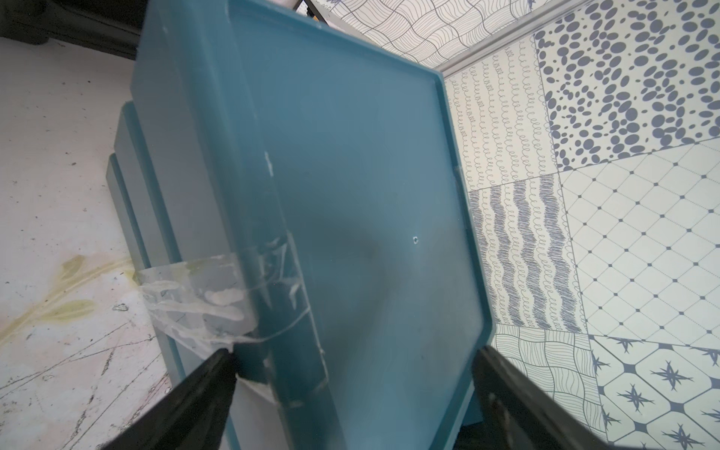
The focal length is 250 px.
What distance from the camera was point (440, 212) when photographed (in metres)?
0.170

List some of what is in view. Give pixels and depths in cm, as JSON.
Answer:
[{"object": "cabinet", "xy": [350, 195], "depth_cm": 10.6}]

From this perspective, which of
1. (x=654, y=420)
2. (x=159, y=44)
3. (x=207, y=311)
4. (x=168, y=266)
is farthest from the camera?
(x=654, y=420)

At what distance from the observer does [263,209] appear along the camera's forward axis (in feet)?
0.241

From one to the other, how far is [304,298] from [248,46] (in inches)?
2.99

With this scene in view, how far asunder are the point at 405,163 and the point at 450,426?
0.454ft

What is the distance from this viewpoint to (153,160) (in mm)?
106

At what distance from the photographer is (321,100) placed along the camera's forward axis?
0.328 feet

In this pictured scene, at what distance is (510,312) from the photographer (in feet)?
2.240

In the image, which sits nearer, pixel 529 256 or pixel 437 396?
pixel 437 396

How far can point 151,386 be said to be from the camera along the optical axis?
0.219 meters

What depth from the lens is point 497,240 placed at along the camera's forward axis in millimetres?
692

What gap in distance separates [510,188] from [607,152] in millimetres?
190

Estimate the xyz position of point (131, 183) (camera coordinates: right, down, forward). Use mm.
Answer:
(-127, -19, 143)

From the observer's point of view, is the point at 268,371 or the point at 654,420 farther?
the point at 654,420

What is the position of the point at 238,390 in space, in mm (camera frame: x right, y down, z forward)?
(-45, 62, 97)

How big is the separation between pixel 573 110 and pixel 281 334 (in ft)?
2.493

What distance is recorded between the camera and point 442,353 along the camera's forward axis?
14.9cm
